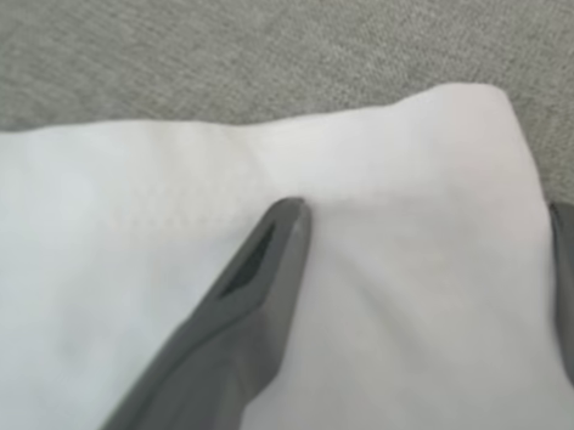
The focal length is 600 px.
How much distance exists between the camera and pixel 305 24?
0.449ft

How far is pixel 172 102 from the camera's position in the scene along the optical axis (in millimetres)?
138

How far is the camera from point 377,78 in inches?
5.14

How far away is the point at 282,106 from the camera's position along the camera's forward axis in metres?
0.13

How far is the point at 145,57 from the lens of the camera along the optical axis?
0.14m

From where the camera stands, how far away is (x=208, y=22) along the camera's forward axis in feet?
0.46

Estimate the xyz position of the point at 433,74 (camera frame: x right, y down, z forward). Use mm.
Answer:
(32, -31, 128)

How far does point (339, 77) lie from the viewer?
13.2cm

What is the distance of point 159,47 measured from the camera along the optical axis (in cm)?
14.2

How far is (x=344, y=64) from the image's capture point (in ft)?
0.43
